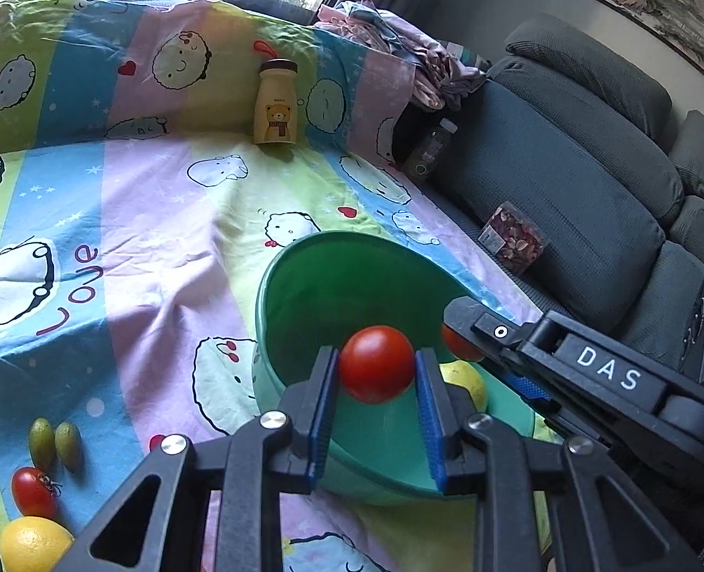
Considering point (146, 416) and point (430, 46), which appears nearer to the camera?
point (146, 416)

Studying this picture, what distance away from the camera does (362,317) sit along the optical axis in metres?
0.296

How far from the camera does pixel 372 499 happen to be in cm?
14.3

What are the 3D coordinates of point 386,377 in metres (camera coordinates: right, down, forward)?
(0.011, 0.031, 0.111)

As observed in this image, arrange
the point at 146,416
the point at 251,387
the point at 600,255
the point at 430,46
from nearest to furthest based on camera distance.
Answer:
the point at 146,416, the point at 251,387, the point at 600,255, the point at 430,46

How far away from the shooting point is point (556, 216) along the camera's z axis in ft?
1.943

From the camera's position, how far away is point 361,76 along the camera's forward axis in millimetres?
570

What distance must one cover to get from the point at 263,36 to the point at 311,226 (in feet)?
1.189

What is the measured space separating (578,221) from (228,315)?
2.222 feet

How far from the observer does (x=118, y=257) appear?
0.737 feet

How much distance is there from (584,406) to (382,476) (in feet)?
0.275

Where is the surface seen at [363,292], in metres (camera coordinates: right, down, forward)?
(0.010, 0.005, 0.289)

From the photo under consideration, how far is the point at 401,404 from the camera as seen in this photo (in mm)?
252

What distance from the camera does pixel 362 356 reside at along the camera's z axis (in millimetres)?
114

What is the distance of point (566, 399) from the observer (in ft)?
0.282

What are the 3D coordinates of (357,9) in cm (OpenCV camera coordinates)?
(-0.4, -60.2, 54.6)

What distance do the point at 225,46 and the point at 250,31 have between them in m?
0.055

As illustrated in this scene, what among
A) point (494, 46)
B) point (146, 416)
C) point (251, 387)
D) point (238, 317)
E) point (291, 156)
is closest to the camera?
point (146, 416)

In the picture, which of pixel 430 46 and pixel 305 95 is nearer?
pixel 305 95

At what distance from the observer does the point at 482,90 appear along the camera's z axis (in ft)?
2.336

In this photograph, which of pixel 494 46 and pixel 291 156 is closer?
pixel 291 156

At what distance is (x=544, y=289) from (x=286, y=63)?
64.6 centimetres

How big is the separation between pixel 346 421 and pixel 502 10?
144.2cm
